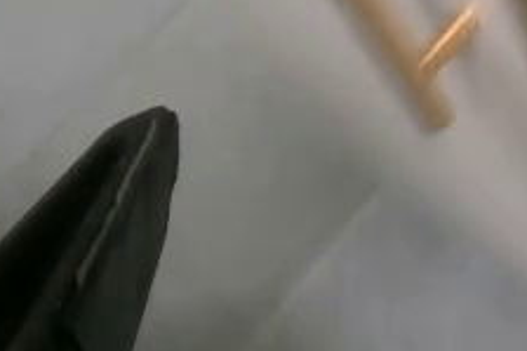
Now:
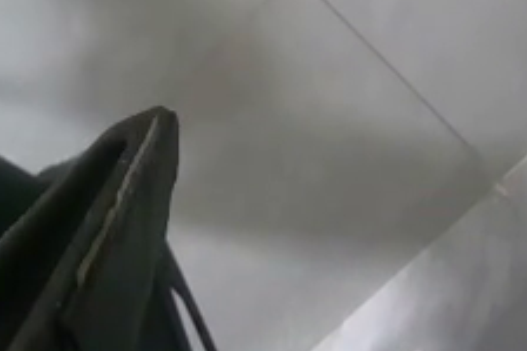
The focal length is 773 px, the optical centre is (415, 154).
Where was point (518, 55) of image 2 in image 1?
[262, 214]
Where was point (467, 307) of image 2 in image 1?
out of view
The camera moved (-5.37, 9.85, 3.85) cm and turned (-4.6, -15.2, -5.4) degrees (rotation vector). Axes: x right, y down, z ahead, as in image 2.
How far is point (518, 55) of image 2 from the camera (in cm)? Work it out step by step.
Match in image 1: (262, 214)
Lens distortion: small
With the camera's turn undone = (262, 214) rotated by (4.6, 15.2, 5.4) degrees = (467, 146)
Shift in y = 146 - 55 = 91 px
Pixels from centre = 146 - 154 = -8 px
Depth = (focal length × move down - pixels from centre × move ahead) / shift = (773 × 9.85 - (-8) × 3.85) / 91 = (7614.05 - (-30.8)) / 91 = 7644.85 / 91 = 84.0 cm
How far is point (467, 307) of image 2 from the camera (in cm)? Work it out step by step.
Match in image 1: out of view, so can't triangulate
Depth by eye ≈ 93.0 cm
